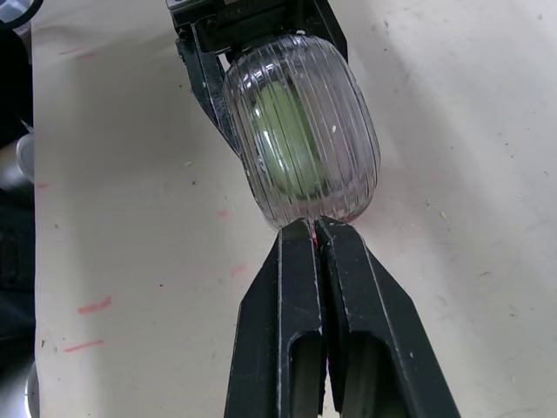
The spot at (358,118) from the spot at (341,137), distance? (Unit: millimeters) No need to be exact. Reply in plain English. The spot at (358,118) and the spot at (341,137) are 11 mm apart.
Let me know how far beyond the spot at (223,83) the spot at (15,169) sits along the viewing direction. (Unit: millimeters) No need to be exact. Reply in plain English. Depth-wise, the spot at (15,169) exceeds the spot at (223,83) by 178 mm.
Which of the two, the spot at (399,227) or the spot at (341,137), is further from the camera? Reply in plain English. Depth comparison of the spot at (399,227) and the spot at (341,137): the farther is the spot at (399,227).
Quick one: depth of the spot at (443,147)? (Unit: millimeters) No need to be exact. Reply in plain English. The range from the camera to the spot at (443,147) is 208 mm.
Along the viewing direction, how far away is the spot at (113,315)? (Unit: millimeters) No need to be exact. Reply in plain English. In this image, the depth of the spot at (113,315) is roughly 192 mm.
